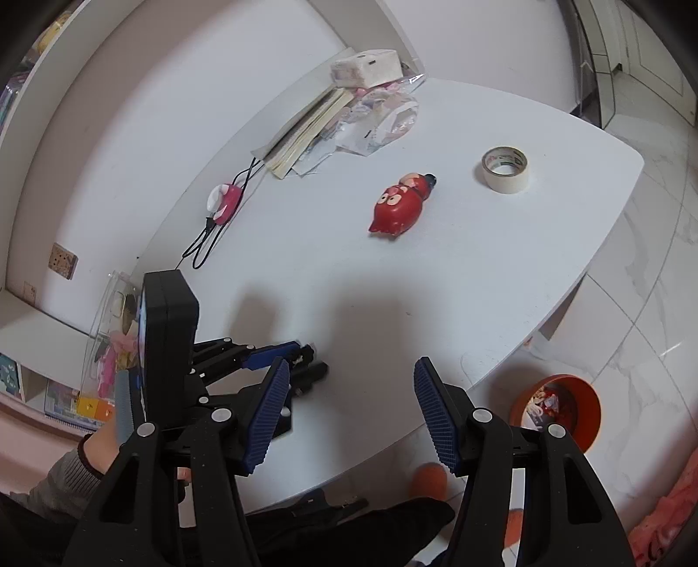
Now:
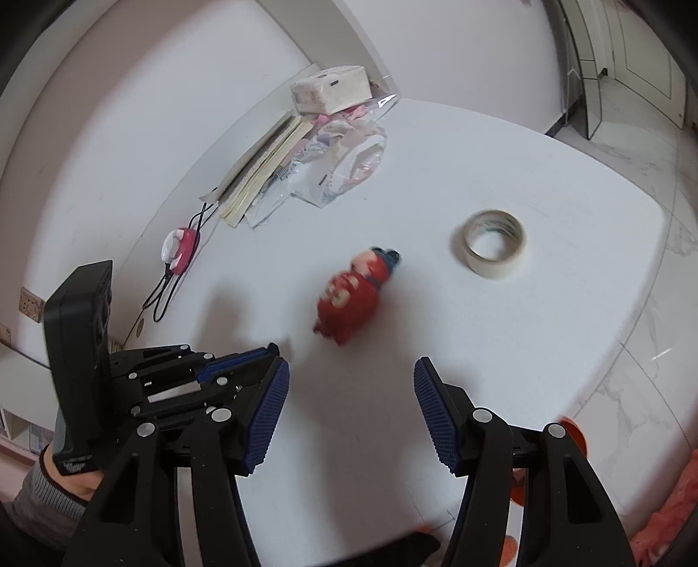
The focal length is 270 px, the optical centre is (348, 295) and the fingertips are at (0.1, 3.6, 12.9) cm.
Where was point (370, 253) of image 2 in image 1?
[415, 173]
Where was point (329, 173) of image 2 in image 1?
[373, 128]
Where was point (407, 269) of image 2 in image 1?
[442, 189]
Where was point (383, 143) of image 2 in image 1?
[416, 109]
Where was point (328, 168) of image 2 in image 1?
[372, 125]
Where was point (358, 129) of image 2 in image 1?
[398, 95]
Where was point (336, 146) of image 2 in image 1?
[379, 108]
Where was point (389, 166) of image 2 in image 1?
[422, 127]
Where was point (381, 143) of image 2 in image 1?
[414, 109]
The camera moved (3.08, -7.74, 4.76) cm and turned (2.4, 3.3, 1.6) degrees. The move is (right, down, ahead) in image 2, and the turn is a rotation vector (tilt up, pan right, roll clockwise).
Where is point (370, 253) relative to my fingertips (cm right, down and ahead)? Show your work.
Match in image 1: (415, 173)
Lens distortion: too large to triangulate
Estimated depth ~ 19.7 cm
Right of the camera = (x - centre x) * depth / focal length = (370 - 348) * 19.7 / 270 = 1.6 cm
Down from the camera = (y - centre y) * depth / focal length = (253 - 295) * 19.7 / 270 = -3.1 cm
Offset = (right, down, depth) - fingertips = (1.6, -3.1, 19.7) - (0.1, 3.6, 12.9) = (1.5, -6.7, 6.8) cm
If I closed now, would that point be between the fingertips? no
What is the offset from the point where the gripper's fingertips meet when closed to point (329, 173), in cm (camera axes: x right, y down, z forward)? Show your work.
Match in image 1: (373, 128)
Lens distortion: too large to triangulate
Estimated depth ~ 27.3 cm
Right of the camera ~ -2.0 cm
Down from the camera ~ -13.3 cm
Offset = (right, down, depth) - fingertips = (-2.0, -13.3, 27.3) - (0.1, 3.6, 12.9) = (-2.1, -16.9, 14.4) cm
If I closed now, would that point be between the fingertips? no
